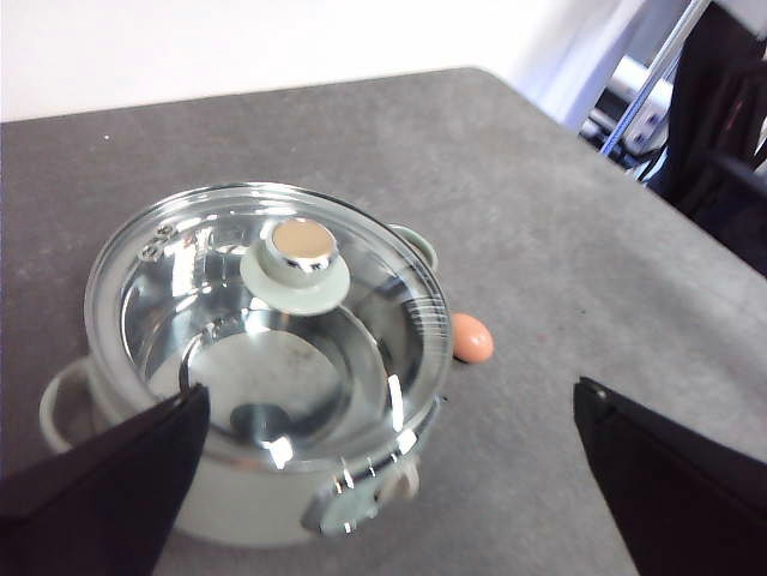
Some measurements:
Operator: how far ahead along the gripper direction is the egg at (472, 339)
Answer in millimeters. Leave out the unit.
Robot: 376
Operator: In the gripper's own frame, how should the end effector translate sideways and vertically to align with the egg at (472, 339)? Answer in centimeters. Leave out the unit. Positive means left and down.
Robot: -8.0, 16.5
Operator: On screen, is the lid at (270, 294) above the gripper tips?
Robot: yes
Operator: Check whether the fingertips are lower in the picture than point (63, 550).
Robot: no
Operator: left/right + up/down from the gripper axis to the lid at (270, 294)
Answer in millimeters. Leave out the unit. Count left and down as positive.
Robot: 74, 47
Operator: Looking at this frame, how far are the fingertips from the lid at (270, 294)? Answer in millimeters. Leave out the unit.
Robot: 212
